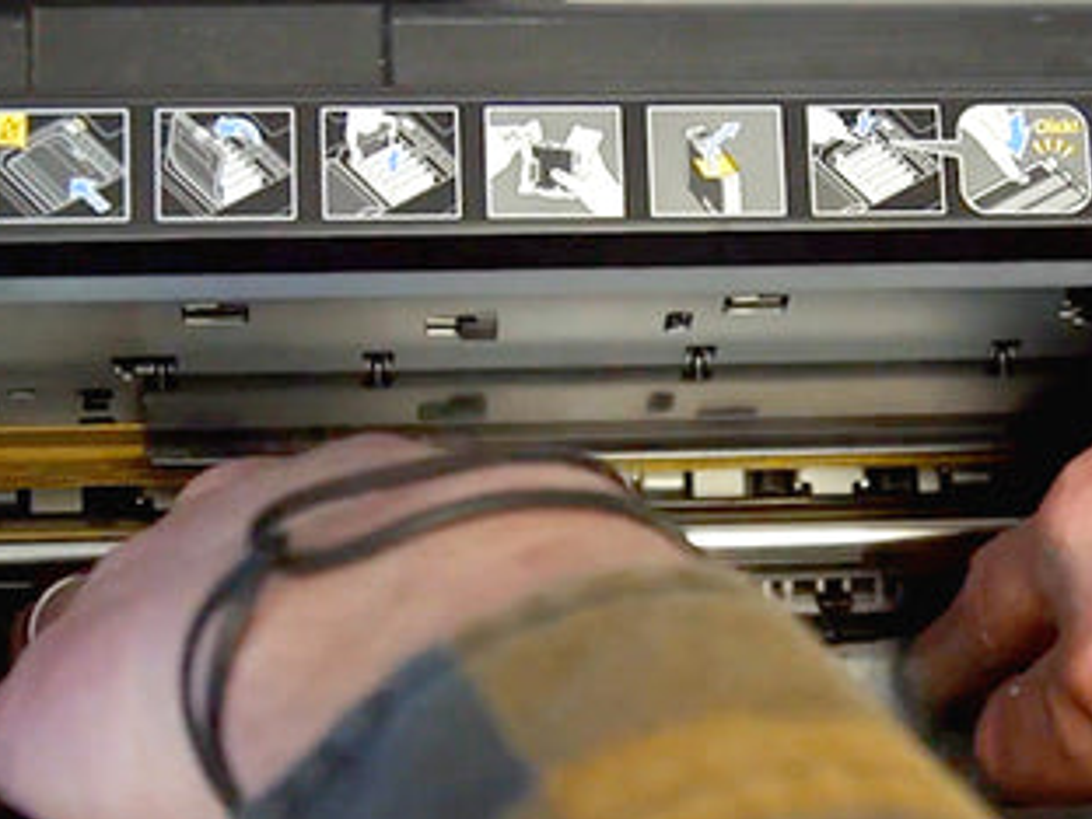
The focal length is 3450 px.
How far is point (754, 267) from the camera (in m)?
0.728
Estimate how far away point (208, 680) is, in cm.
51.5
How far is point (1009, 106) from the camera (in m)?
0.721
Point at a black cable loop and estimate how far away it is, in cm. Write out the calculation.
Position in the image: (344, 554)
Endpoints: (180, 670), (575, 453)
Size in pixels = √((575 - 180)² + (670 - 453)²) = 451 px
Actual size ≈ 6.8 cm
Distance = focal length · actual size / size in pixels = 3450 · 6.8 / 451 = 52.0 cm
